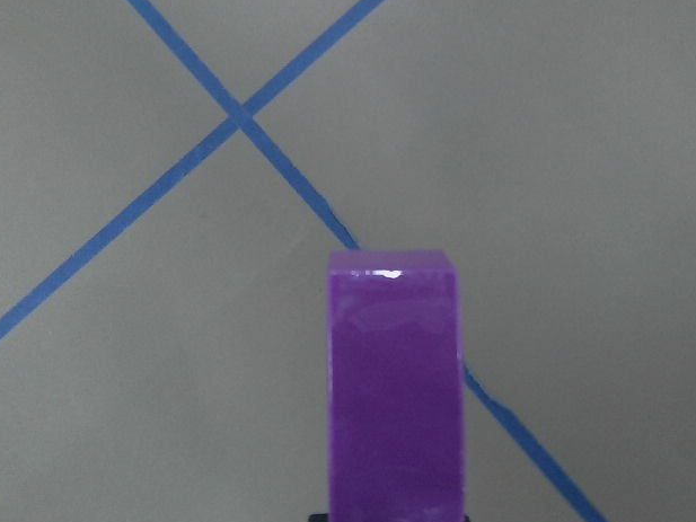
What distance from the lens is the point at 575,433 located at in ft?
0.980

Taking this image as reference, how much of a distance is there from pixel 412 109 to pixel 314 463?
218 millimetres

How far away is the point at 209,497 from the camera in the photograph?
307mm

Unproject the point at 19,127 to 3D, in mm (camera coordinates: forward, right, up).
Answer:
(330, -206, 83)

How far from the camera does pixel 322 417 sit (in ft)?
1.008

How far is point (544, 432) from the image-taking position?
0.983 feet

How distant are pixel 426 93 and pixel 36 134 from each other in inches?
9.59

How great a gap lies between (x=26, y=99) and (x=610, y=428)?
1.329 ft

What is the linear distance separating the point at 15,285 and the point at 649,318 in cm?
37.9

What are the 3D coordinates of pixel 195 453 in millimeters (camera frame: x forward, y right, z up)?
(310, -90, -114)

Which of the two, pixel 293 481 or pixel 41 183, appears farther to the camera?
pixel 41 183

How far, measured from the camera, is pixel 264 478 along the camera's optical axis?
306 millimetres

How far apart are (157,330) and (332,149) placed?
15.2cm

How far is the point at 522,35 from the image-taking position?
0.317 m

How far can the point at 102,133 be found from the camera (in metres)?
0.326

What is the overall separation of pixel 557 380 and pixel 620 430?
45 millimetres

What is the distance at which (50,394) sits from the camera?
31.7 centimetres

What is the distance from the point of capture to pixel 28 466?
1.031 feet

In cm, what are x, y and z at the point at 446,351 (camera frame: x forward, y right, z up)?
(12.2, 2.3, -2.1)
